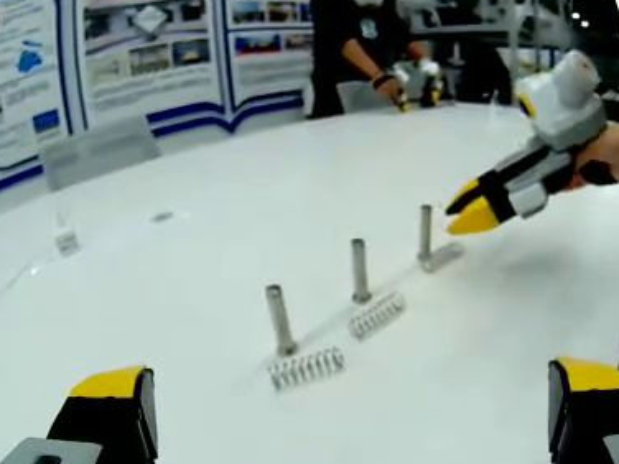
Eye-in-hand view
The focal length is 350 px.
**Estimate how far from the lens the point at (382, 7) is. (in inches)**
54.8 inches

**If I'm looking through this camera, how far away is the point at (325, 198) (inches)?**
21.3 inches

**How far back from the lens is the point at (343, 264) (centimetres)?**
36.2 centimetres

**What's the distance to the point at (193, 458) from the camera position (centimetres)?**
17.5 centimetres

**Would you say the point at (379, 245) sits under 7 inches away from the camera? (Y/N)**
N

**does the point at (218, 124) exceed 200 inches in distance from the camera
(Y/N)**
N

